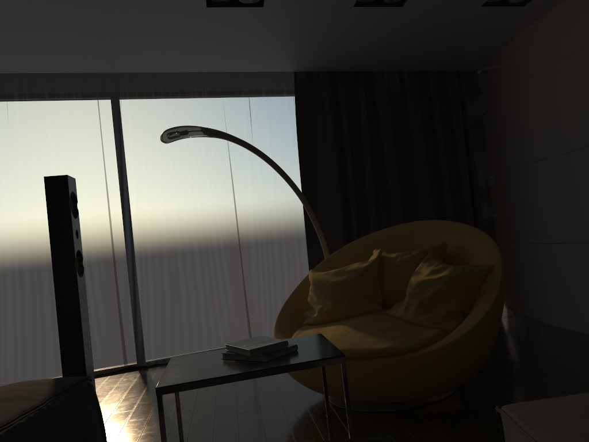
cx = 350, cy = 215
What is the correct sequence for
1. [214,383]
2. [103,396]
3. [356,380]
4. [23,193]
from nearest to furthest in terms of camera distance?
1. [214,383]
2. [356,380]
3. [103,396]
4. [23,193]

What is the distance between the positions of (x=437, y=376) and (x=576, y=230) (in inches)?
80.2

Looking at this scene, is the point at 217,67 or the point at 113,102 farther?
the point at 113,102

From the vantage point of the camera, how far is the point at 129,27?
337cm

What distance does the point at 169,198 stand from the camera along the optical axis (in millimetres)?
4651

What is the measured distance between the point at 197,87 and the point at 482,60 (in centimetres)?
275

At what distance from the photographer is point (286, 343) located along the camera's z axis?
5.96 feet

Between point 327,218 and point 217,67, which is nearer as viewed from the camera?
point 217,67

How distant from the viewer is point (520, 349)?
144 inches

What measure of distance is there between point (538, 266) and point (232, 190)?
2.89 metres

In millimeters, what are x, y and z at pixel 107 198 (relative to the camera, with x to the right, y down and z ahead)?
(-2149, -157, 4477)

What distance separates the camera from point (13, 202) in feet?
13.9

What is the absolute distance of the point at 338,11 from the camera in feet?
11.4

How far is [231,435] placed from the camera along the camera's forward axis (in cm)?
262

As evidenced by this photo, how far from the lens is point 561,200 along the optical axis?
401cm

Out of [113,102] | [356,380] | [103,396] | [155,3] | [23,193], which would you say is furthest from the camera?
[113,102]

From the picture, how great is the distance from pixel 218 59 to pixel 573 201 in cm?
303

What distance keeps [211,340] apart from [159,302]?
23.6 inches

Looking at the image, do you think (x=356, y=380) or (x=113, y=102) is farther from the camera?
(x=113, y=102)

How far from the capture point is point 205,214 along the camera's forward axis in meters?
4.75

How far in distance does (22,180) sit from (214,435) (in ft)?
9.88

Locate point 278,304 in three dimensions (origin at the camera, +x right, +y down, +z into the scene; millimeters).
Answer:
(-697, 864, 4928)

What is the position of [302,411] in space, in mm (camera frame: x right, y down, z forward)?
(-268, 1105, 2858)
